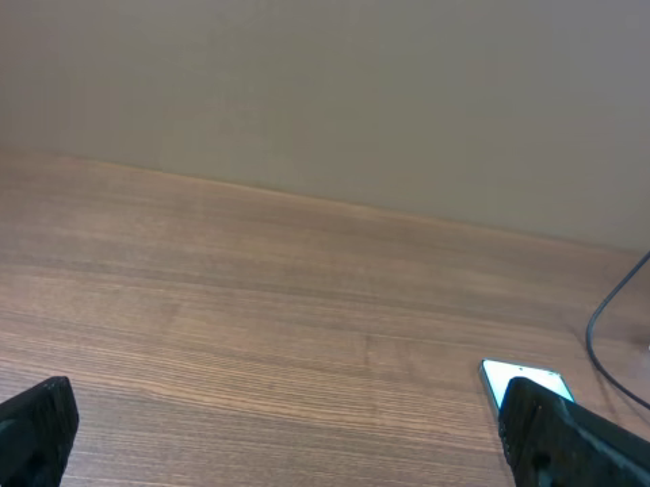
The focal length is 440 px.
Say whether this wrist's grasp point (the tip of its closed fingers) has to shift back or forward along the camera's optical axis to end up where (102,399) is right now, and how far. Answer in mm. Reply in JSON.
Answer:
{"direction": "forward", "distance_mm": 180}

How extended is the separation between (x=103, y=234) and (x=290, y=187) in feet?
0.89

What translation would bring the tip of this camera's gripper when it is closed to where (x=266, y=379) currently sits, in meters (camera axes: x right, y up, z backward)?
(-0.036, -0.067, -0.228)

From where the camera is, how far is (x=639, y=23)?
53.9 cm

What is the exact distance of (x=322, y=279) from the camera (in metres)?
0.46

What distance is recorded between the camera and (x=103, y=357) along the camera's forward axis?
0.999ft

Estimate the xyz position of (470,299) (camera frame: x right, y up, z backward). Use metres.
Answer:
(0.155, -0.060, -0.481)

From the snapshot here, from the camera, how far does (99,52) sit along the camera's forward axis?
52.9 cm

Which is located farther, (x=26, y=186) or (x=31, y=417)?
(x=26, y=186)

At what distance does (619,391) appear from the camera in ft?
1.31

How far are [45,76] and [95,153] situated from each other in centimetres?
11.2

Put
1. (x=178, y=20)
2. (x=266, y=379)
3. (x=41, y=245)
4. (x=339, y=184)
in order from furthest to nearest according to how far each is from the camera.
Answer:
(x=339, y=184) → (x=178, y=20) → (x=41, y=245) → (x=266, y=379)

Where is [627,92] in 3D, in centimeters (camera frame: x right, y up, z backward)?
(38.2, 19.1, -58.0)

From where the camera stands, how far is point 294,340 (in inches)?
14.40

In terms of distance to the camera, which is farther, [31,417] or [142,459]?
[142,459]

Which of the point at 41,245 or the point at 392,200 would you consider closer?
the point at 41,245

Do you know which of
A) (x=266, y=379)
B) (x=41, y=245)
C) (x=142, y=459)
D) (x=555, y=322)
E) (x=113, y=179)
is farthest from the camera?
(x=113, y=179)

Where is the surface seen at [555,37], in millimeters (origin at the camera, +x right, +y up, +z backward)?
(275, 247, -542)

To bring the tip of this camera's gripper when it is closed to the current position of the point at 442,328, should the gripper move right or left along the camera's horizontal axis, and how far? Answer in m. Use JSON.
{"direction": "right", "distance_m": 0.119}

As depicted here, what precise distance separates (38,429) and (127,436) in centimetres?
21.1

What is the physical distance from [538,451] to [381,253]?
1.457 ft

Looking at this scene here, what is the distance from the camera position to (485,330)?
43.7cm

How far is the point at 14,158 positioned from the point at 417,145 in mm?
538

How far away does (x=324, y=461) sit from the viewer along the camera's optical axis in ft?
0.90

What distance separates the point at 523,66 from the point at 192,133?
0.43m

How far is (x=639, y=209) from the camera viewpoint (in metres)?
0.67

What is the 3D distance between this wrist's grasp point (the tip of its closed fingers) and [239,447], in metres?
0.20
